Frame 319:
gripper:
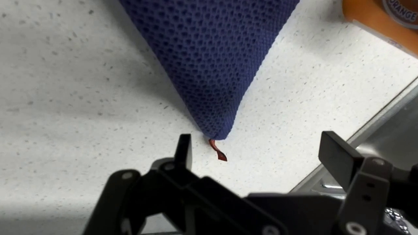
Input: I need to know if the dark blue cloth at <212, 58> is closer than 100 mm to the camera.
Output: No.
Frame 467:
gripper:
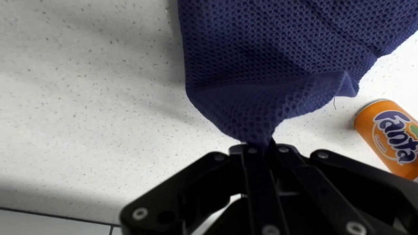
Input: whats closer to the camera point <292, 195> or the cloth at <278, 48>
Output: Point <292, 195>.
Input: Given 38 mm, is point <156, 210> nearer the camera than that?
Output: No.
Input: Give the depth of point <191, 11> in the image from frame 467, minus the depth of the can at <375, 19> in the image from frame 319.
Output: 37 mm.
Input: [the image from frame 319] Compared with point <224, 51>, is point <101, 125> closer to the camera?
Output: No.
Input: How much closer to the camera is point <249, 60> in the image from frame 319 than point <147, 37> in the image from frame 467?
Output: 30 mm.
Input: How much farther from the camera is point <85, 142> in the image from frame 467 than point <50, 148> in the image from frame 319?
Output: 93 mm.
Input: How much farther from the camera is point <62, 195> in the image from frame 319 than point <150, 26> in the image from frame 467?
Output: 32 mm.
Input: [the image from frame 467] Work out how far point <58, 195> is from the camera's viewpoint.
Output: Approximately 358 mm.
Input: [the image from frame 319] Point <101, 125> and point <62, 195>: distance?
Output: Approximately 106 mm.
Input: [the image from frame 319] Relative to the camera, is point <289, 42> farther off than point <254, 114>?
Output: No.
